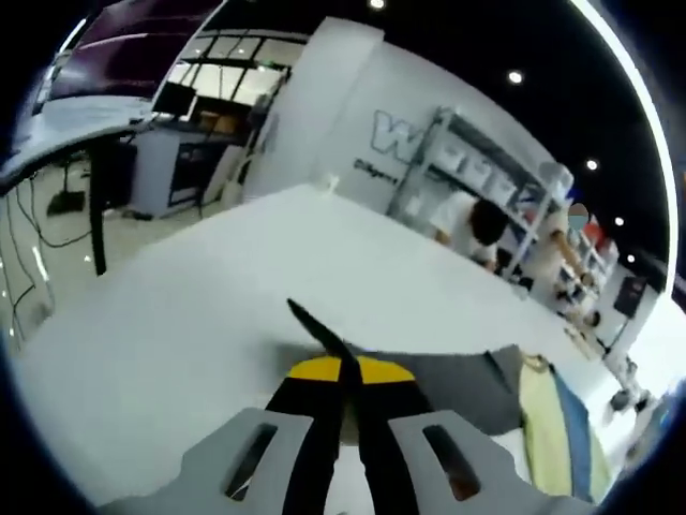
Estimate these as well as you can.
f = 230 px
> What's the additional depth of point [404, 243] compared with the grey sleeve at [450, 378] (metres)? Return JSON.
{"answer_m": 0.49}
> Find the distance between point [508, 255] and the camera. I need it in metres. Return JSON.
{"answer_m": 2.33}
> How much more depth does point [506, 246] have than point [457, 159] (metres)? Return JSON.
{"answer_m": 0.58}
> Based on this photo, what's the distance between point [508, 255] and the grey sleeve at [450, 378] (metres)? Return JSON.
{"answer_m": 2.82}
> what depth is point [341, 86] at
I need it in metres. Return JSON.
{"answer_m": 2.04}
